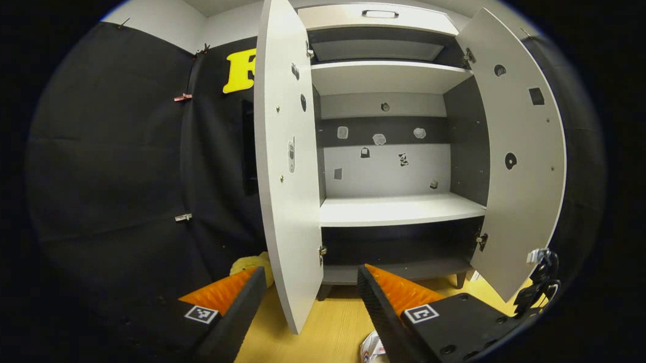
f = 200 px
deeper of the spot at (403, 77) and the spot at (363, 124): the spot at (363, 124)
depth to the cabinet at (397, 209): 521 mm
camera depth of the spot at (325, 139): 709 mm
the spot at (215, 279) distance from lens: 925 mm
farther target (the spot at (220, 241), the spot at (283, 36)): the spot at (220, 241)
